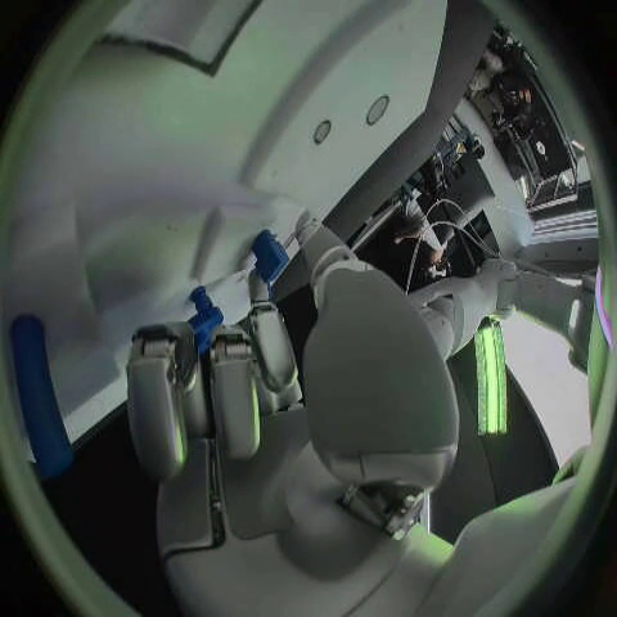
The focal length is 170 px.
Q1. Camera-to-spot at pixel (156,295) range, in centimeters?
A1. 8.4

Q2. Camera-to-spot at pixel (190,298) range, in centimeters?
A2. 12.3

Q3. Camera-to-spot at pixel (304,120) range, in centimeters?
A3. 6.2

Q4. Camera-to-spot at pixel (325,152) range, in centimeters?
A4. 9.4

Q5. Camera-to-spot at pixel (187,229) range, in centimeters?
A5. 7.2

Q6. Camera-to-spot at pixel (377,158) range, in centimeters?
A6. 16.0

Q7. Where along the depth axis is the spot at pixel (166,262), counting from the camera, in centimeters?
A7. 7.5

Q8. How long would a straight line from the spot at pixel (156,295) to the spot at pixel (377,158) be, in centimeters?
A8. 23.1

